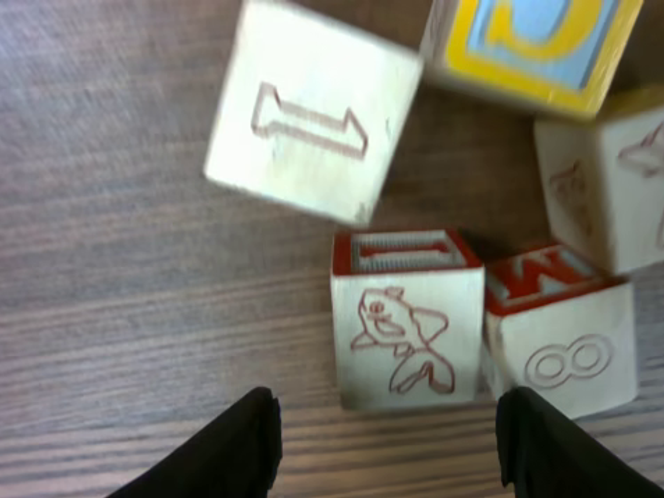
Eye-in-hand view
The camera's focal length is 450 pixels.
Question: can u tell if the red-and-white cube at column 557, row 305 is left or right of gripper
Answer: right

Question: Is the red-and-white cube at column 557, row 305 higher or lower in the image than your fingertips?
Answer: higher

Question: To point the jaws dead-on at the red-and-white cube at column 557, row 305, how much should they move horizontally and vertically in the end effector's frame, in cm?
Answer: 3.3 cm to the right, 2.3 cm up

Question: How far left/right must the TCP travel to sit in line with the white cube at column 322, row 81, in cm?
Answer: 1.1 cm to the left

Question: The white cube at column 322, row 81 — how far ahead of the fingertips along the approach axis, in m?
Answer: 0.006 m

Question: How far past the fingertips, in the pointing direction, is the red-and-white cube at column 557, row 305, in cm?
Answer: 0.5 cm

